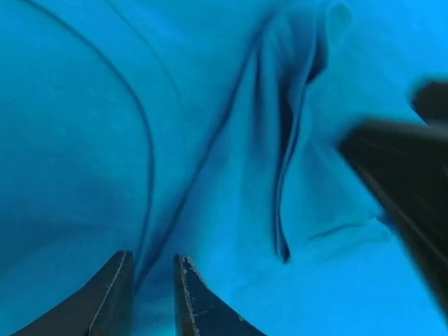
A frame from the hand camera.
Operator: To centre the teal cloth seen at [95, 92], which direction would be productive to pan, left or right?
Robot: Left
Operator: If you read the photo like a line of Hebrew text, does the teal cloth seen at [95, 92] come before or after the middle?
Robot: After
